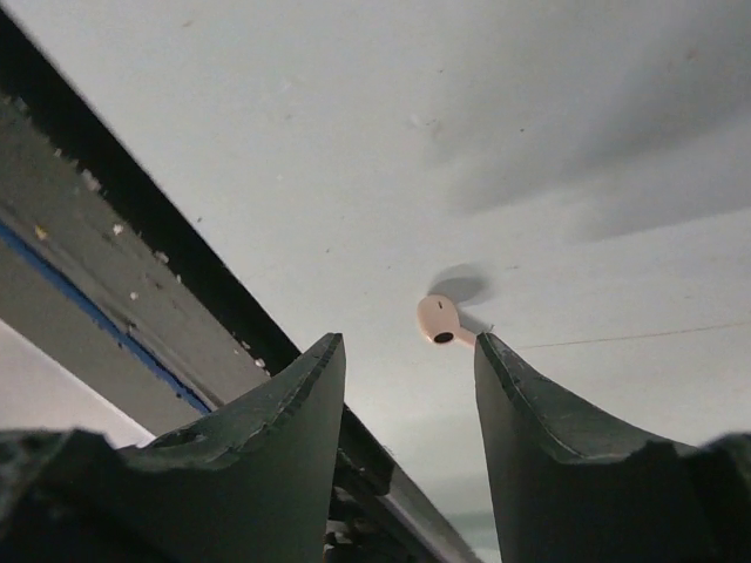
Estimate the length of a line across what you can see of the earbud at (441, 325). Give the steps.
Physical span ≈ 1.4 cm
Endpoints: (426, 336), (458, 315)
Span in pixels = √((458 − 426)² + (336 − 315)²) = 38 px
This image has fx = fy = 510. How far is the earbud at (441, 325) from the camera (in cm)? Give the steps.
Depth = focal length × physical span / span in pixels = 510 × 1.4 / 38 = 18.8 cm
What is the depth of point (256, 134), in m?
0.15
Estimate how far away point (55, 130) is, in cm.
16.3
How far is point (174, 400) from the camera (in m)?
0.27
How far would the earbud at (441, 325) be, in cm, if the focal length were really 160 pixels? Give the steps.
Depth = focal length × physical span / span in pixels = 160 × 1.4 / 38 = 5.9 cm
